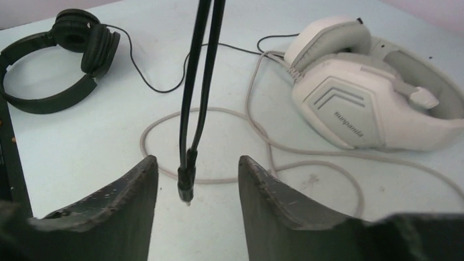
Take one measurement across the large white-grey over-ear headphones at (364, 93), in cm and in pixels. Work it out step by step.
Actual size: about 19.1 cm
Edges: (289, 47), (446, 143)
Size in the image = sqrt((446 - 289)^2 + (143 - 47)^2) = 184 px
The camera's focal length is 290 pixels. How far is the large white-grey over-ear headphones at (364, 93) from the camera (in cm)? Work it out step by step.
Depth = focal length * actual size / size in the image = 290 * 19.1 / 184 = 30.1 cm
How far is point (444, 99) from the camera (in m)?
0.34
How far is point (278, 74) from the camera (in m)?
0.43
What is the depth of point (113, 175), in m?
0.31
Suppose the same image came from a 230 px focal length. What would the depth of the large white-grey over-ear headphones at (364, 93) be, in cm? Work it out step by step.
Depth = focal length * actual size / size in the image = 230 * 19.1 / 184 = 23.9 cm
